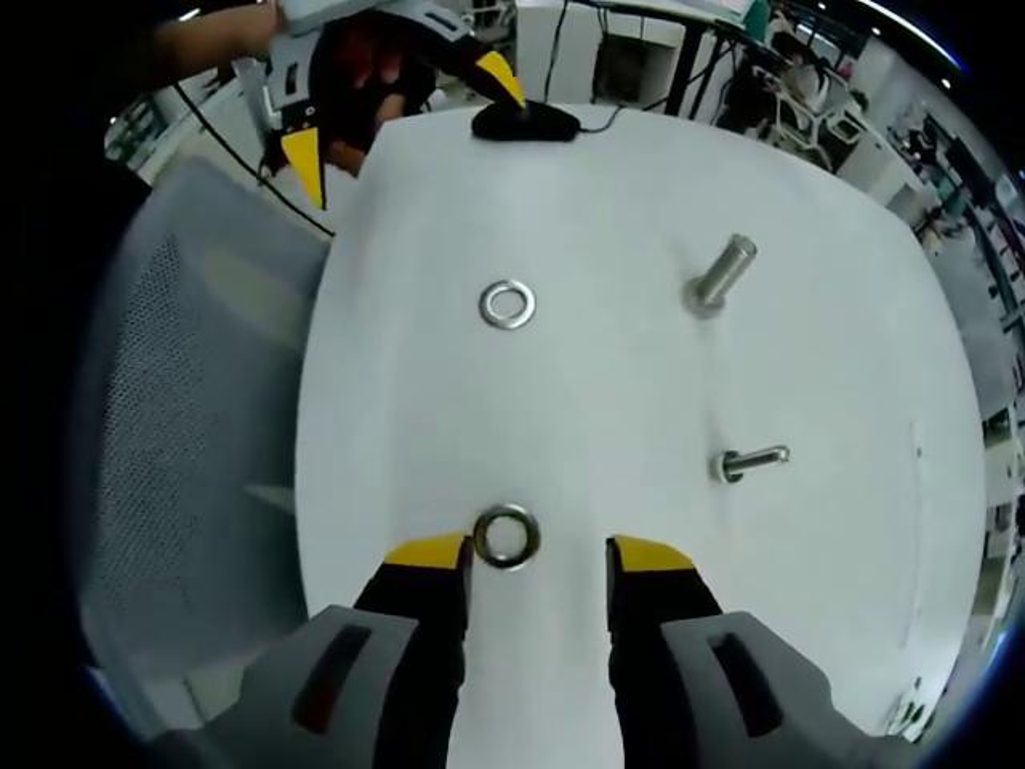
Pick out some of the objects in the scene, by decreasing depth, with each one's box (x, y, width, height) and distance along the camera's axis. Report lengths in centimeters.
- metal ring: [479, 280, 58, 50], 21.4 cm
- silver metal bolt: [684, 234, 74, 85], 19.8 cm
- metal ring: [472, 503, 69, 67], 17.2 cm
- metal ring: [711, 450, 32, 34], 16.7 cm
- silver metal bolt: [711, 445, 79, 39], 16.3 cm

